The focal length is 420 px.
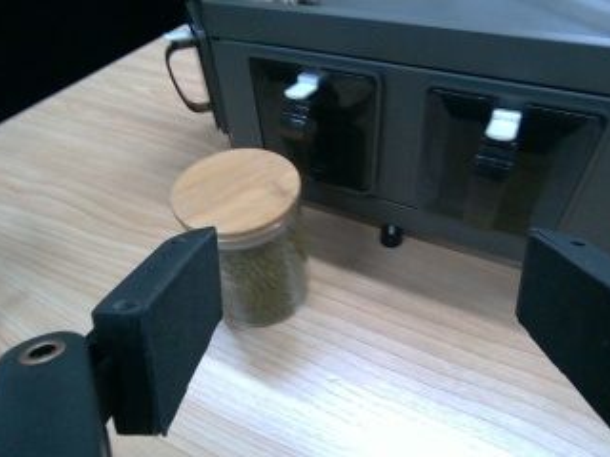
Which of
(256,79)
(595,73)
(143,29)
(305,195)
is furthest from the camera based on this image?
(143,29)

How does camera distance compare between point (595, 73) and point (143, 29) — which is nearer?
point (595, 73)

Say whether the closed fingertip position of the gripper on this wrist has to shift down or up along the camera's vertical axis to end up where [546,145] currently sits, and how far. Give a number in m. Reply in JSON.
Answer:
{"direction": "up", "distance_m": 0.046}

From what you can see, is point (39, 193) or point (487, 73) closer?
point (487, 73)

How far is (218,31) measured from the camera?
0.820 feet

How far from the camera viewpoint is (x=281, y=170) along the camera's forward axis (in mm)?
226

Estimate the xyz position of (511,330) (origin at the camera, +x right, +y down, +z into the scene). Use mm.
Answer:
(124, 61, 239)

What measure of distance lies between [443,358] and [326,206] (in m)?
0.147

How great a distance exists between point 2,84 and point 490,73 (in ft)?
4.144

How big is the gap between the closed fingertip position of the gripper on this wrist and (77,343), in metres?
0.070

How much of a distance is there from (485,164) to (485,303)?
10.6cm

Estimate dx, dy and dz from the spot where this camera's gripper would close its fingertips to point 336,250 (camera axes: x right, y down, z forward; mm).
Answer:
(7, 9, 185)

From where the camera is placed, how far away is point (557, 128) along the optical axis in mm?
184

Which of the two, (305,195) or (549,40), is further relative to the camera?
(305,195)

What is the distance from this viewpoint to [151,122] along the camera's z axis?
0.441 meters

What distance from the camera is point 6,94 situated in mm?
1098

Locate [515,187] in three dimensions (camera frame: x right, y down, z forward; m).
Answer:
(0.112, -0.022, 0.213)

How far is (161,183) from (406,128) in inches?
9.03

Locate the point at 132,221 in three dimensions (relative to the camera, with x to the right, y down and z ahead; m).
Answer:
(-0.136, -0.005, 0.337)

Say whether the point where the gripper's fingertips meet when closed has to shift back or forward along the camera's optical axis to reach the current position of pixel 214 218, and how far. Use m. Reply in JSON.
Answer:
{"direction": "forward", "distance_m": 0.093}

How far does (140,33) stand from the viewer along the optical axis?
52.72 inches

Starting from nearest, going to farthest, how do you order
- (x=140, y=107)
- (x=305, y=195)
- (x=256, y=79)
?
(x=256, y=79)
(x=305, y=195)
(x=140, y=107)

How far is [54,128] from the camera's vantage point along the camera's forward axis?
45.1 centimetres

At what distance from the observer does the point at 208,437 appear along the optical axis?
21.6 centimetres

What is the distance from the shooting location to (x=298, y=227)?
22.4 cm

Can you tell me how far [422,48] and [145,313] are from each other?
184 millimetres

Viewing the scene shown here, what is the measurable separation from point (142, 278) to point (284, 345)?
0.600 ft
